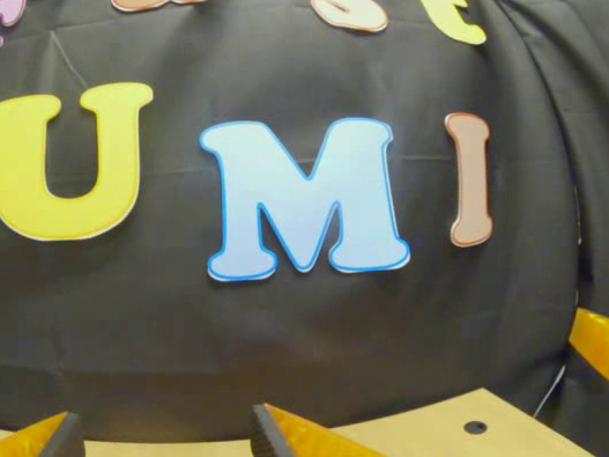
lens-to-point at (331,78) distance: 33.9 inches
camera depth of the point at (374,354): 29.8 inches
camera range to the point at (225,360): 25.7 inches
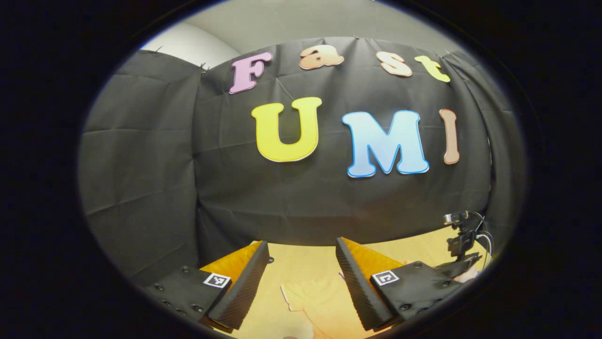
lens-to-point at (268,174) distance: 29.0 inches
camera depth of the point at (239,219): 29.8 inches
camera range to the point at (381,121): 25.7 inches
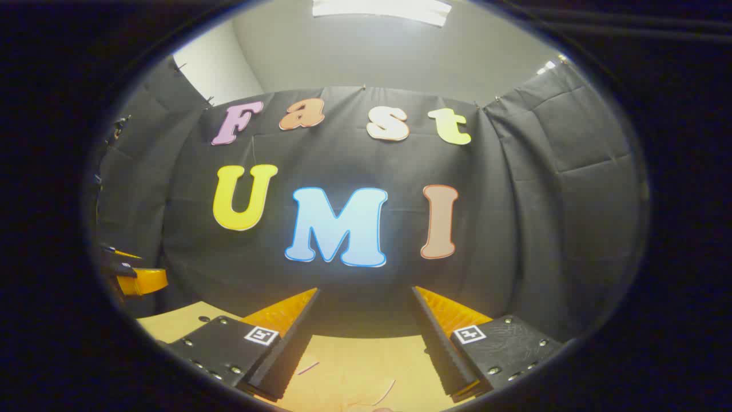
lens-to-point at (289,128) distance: 31.2 inches
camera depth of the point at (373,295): 23.1 inches
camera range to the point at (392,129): 32.9 inches
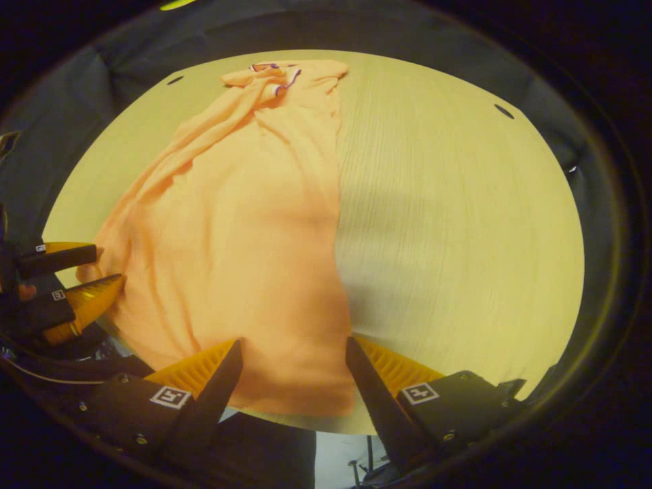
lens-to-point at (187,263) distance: 6.1 inches
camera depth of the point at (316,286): 6.0 inches
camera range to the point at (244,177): 6.9 inches
